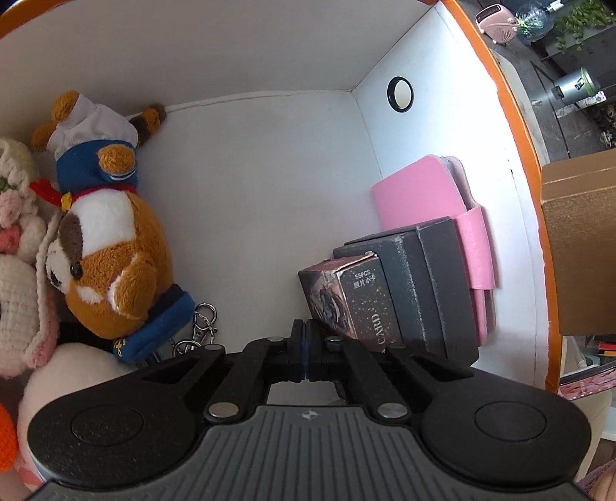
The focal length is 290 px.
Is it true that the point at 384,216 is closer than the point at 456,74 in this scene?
No

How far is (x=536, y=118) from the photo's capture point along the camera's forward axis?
308mm

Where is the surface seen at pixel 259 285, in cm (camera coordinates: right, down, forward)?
(-2.7, 1.4, 15.9)

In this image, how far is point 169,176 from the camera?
0.144m

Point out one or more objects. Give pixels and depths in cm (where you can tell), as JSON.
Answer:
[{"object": "pink case", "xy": [424, 193], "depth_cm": 13.8}, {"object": "brown plush dog", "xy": [104, 247]}, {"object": "orange-rimmed white box", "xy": [454, 127], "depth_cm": 11.8}, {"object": "card box", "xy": [347, 305], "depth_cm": 10.9}, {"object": "crocheted toy", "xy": [15, 247]}, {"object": "keyring", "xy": [200, 332]}]

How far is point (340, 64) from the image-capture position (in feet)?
0.483

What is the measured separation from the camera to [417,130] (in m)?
0.142

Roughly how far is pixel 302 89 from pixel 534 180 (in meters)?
0.152

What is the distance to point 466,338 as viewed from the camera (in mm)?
111

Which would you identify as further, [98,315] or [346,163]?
[346,163]

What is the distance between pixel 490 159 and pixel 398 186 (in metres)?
0.060

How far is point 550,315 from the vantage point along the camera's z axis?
0.297ft

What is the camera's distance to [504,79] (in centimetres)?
8.2

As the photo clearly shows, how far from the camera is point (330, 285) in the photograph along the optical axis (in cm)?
11.8

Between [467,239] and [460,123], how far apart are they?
5.6cm

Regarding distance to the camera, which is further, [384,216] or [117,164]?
[384,216]

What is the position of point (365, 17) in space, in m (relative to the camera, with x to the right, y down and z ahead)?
(0.029, -0.122, 0.105)

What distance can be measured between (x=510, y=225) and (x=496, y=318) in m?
0.048
